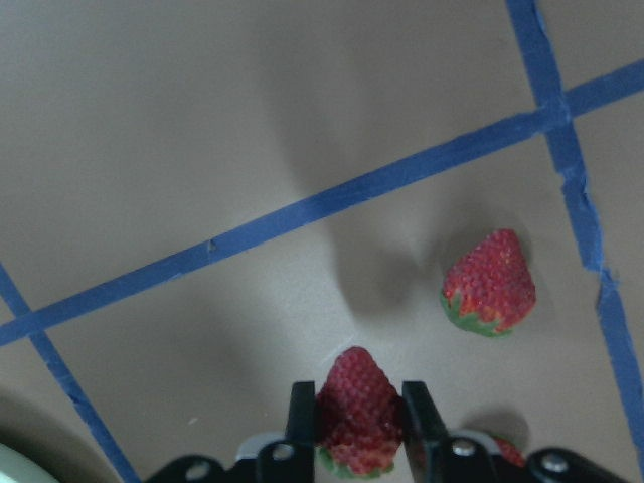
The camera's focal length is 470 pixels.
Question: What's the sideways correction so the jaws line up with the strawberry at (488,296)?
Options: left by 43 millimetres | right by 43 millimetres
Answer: right by 43 millimetres

